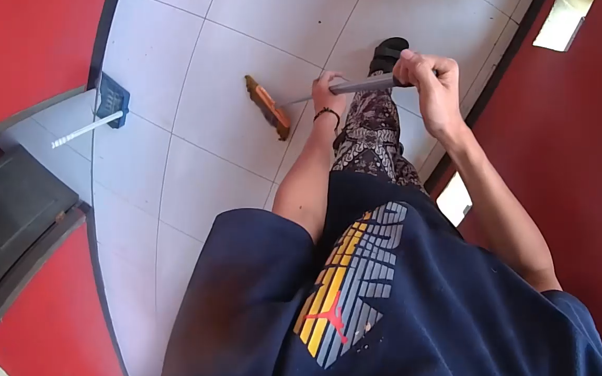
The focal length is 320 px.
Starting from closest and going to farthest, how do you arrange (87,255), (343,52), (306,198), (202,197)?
(306,198) < (343,52) < (202,197) < (87,255)

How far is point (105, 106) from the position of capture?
1.59 m

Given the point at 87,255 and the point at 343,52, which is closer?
the point at 343,52

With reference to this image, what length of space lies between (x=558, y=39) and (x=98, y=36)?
7.223 ft

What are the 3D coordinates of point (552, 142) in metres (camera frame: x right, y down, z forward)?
(0.954, -0.168, 0.942)

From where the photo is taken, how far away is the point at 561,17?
2.567ft

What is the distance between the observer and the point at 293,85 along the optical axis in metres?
1.34

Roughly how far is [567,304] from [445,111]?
27.2cm

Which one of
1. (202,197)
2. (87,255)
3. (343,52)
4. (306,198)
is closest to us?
(306,198)

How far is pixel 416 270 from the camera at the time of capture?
299 millimetres

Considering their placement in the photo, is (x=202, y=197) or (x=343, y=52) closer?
(x=343, y=52)

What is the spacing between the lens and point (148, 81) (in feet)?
4.85

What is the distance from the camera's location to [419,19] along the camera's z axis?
111.4 centimetres

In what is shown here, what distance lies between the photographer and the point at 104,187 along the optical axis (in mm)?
1899

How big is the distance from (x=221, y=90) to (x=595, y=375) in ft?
5.03

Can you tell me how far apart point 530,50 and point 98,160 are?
8.023ft

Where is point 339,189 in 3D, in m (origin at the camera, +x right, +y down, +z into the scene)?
(0.071, 0.003, 0.582)

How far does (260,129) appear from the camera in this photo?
4.759 ft

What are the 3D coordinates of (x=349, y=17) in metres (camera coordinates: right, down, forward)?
(0.173, -0.698, 1.174)

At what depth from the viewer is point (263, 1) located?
3.914 feet

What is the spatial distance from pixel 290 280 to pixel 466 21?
129.9cm

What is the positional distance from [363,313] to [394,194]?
384 millimetres
